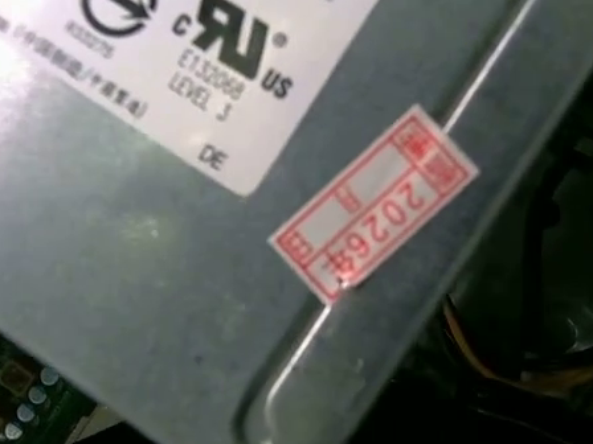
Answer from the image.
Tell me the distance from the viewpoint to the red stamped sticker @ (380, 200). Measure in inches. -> 1.5 in.
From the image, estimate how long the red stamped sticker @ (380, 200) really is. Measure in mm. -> 15 mm.
